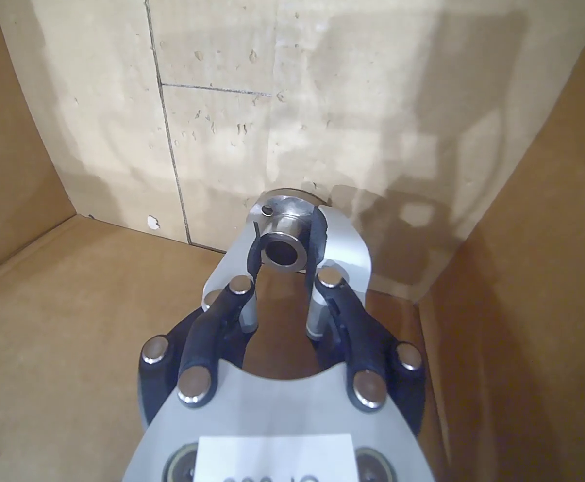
Input: What's the distance from my viewpoint to the small metal bushing @ [282, 211]?
[A] 3.4 inches
[B] 2.0 inches
[C] 1.1 inches
[D] 5.8 inches
Output: D
Input: What's the distance from my viewpoint to the surface at [361, 62]?
[A] 3.9 inches
[B] 2.2 inches
Output: A
Input: What's the distance from my viewpoint to the surface at [337, 301]?
[A] 0.7 inches
[B] 3.3 inches
[C] 0.4 inches
[D] 1.6 inches
Output: B
